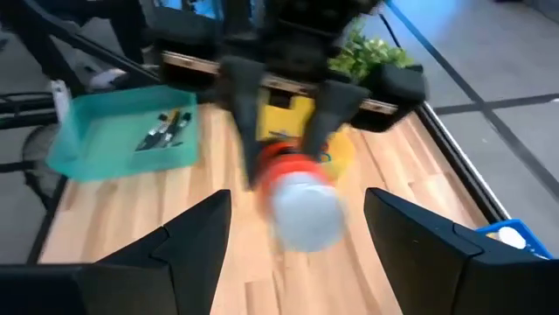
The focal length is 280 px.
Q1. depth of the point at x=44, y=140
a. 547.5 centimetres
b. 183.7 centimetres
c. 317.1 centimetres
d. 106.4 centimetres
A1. d.

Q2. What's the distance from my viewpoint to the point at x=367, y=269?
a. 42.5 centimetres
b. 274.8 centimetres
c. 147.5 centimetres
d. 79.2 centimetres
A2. a.

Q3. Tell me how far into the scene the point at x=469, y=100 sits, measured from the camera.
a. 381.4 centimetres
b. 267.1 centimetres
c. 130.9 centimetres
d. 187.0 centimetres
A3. d.

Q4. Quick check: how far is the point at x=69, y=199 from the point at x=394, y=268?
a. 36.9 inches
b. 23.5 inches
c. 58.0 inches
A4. b.

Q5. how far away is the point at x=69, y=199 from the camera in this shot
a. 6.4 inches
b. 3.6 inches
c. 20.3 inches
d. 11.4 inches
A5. c.

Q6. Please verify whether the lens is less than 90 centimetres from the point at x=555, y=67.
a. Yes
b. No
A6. b.

